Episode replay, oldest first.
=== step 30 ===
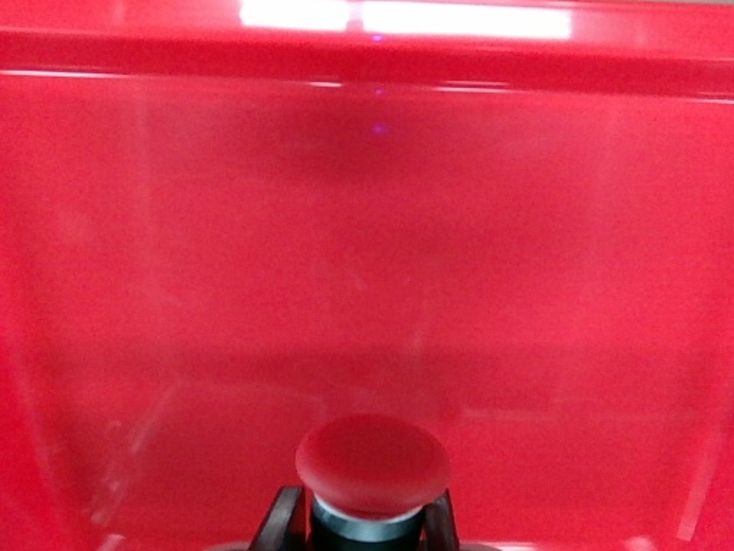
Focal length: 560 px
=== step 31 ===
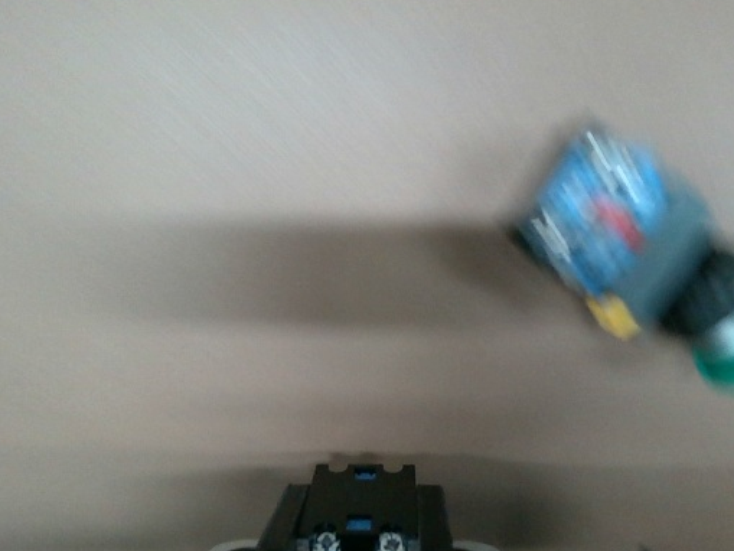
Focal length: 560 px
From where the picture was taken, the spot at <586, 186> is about 137 millimeters away.
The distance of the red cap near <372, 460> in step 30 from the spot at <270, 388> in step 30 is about 93 millimeters.
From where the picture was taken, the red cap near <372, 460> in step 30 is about 138 millimeters away.
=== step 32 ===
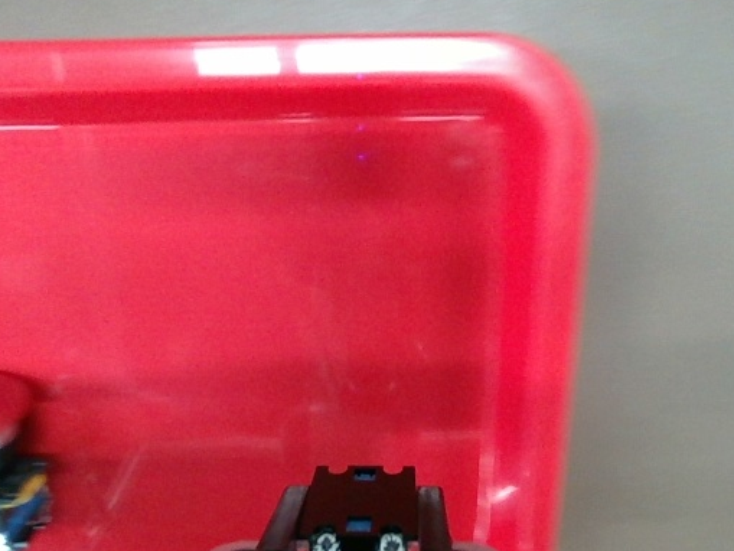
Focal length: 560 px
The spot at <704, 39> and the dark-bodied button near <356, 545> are 199 millimeters apart.
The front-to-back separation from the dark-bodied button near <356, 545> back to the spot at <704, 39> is 67 millimeters.
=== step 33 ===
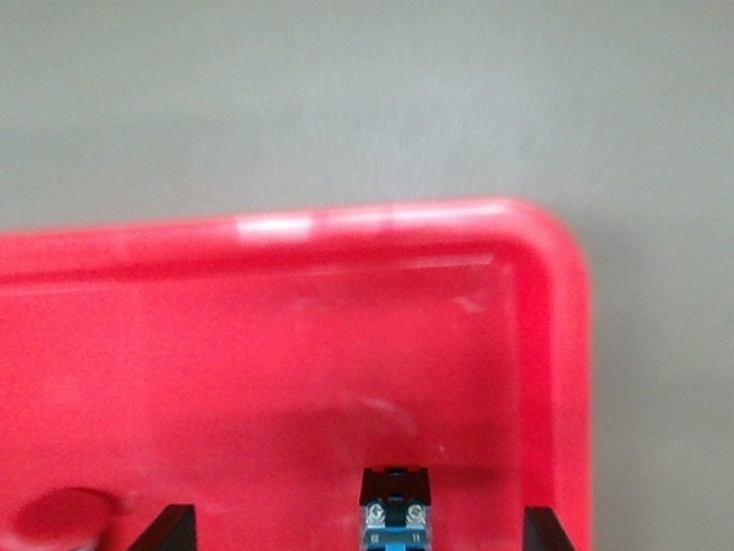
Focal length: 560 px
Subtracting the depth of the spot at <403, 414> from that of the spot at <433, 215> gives -33 millimeters.
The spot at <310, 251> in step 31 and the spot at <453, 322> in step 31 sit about 47 millimeters from each other.
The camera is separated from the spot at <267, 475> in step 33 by 259 millimeters.
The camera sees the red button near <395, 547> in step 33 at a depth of 219 millimeters.
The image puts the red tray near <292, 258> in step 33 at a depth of 239 millimeters.
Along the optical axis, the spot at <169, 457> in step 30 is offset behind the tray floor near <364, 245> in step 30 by 34 millimeters.
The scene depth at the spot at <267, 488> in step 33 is 260 millimeters.
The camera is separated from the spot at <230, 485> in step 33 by 260 millimeters.
